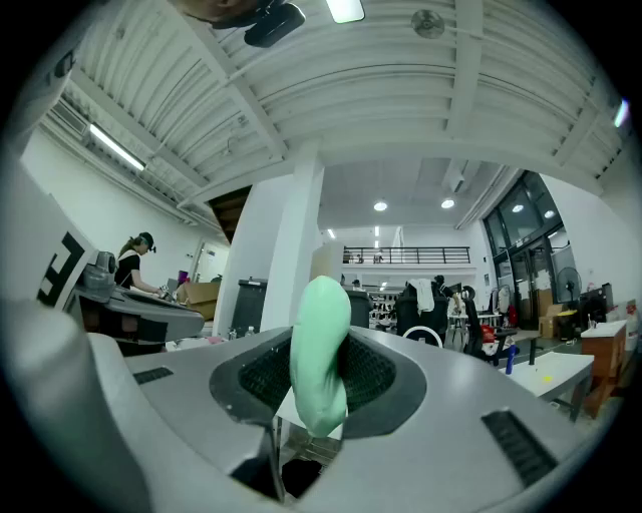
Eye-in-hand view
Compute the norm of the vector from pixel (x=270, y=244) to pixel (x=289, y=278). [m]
1.15 m
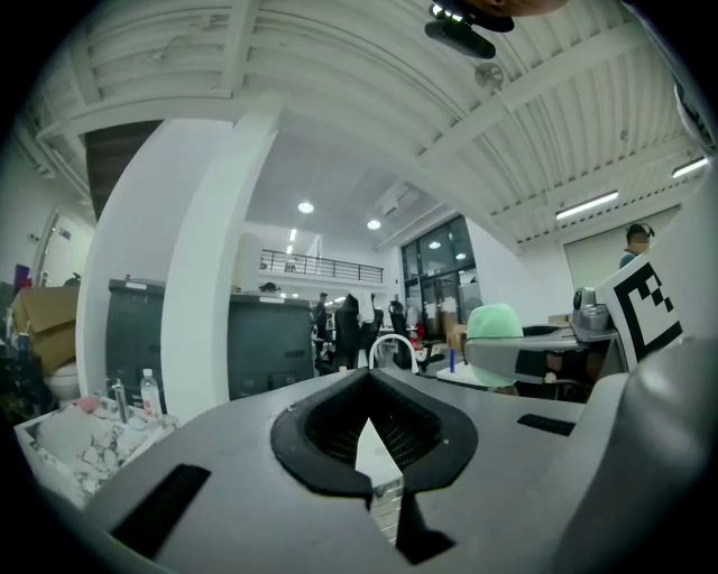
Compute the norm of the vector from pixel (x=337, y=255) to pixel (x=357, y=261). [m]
0.94 m
